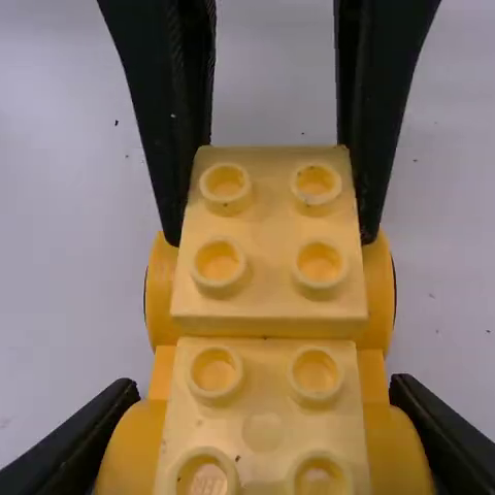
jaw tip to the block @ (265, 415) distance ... 0.032 m
